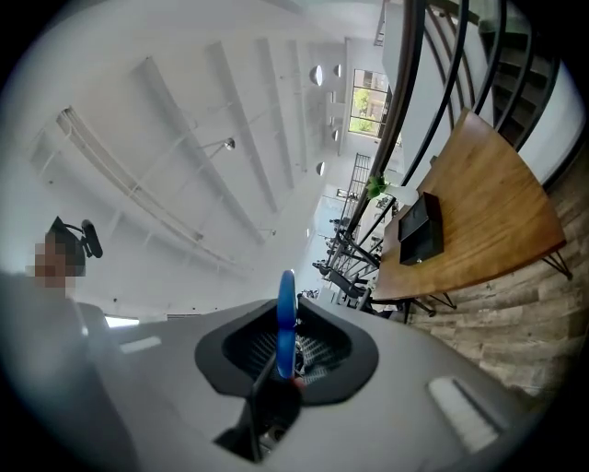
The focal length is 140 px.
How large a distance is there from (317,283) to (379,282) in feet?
17.931

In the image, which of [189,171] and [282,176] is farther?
[282,176]

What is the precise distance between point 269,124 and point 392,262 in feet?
16.411

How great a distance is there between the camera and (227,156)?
3.020 meters

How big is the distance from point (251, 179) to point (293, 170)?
2.508 m

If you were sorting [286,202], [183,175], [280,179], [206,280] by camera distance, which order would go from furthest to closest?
1. [286,202]
2. [280,179]
3. [206,280]
4. [183,175]

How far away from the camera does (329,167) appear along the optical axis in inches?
276.95

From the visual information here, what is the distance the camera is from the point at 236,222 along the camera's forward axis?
162.00 inches

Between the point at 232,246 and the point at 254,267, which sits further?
the point at 254,267

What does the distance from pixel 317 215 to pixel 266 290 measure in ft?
14.012

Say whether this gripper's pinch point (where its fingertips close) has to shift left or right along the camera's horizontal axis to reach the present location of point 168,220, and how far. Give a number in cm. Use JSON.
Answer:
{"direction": "left", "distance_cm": 208.7}

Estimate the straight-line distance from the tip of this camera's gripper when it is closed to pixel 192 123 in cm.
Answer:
296.3

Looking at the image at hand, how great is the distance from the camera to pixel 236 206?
12.312 ft

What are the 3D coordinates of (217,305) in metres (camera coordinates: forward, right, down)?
(4.000, -2.439, 2.360)

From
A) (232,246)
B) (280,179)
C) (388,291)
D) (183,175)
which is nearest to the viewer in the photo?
(388,291)

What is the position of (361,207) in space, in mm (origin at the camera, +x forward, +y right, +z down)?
(1176, 631, -238)

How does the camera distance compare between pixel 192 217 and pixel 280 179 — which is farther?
pixel 280 179

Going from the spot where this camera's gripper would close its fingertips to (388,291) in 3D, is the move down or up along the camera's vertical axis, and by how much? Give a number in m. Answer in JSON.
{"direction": "down", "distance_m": 0.300}

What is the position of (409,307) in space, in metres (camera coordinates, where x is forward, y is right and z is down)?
(1.208, 1.362, 0.844)

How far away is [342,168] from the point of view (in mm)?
6928

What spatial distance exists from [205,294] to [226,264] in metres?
1.075

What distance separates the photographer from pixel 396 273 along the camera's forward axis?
2.346 ft

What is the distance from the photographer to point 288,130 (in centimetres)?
455.9

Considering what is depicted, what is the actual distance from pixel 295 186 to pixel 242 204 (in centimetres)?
356.2

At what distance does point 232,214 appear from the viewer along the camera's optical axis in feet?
12.688

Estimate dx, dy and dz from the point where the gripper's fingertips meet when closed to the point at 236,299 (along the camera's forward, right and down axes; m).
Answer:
(4.851, -2.162, 2.489)

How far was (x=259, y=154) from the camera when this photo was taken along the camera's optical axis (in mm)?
3828
